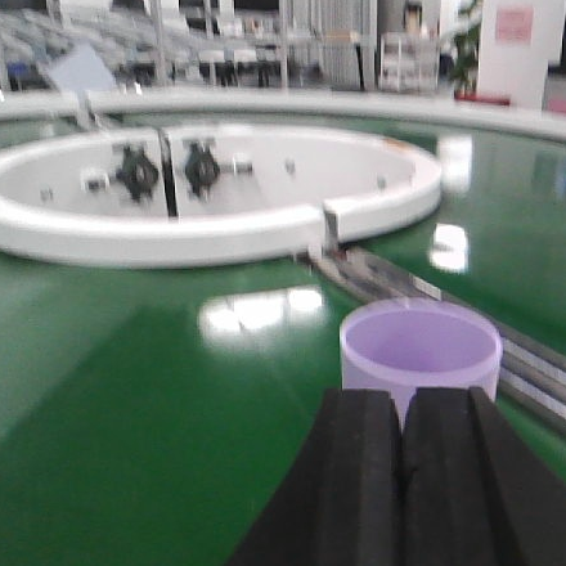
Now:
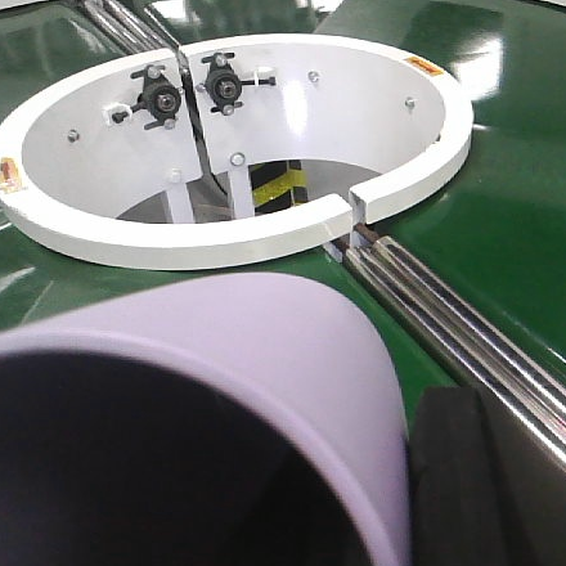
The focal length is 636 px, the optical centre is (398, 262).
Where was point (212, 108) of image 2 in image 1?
[189, 190]
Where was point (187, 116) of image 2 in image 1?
[163, 195]
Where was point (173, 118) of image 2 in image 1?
[148, 194]
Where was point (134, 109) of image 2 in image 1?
[111, 180]
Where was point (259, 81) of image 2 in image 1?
[237, 169]
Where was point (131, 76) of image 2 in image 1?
[113, 150]
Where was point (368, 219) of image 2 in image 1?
[340, 235]
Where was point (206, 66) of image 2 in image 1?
[187, 152]
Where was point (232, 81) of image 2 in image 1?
[210, 163]
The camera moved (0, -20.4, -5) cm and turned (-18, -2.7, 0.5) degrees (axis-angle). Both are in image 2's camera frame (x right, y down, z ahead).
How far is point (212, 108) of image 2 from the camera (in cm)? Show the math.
Match in image 1: (189, 190)
Lens distortion: small
Corrected for the turn = (189, 190) rotated by (18, 2.7, -0.5) degrees = (203, -23)
Shift in y = -23 - 108 = -131 px
Pixels from centre = -23 - 262 = -285 px
Depth = (focal length * move down - pixels from centre * move ahead) / shift = (636 * (-20.4) - (-285) * (-5)) / (-131) = (-12974.4 - 1425) / (-131) = -14399.4 / (-131) = 109.9 cm
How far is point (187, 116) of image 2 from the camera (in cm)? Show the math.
Match in image 1: (163, 195)
Lens distortion: small
Corrected for the turn = (163, 195) rotated by (18, 2.7, -0.5) degrees = (176, -16)
Shift in y = -16 - 116 = -132 px
Pixels from centre = -16 - 262 = -278 px
Depth = (focal length * move down - pixels from centre * move ahead) / shift = (636 * (-20.4) - (-278) * (-5)) / (-132) = (-12974.4 - 1390) / (-132) = -14364.4 / (-132) = 108.8 cm
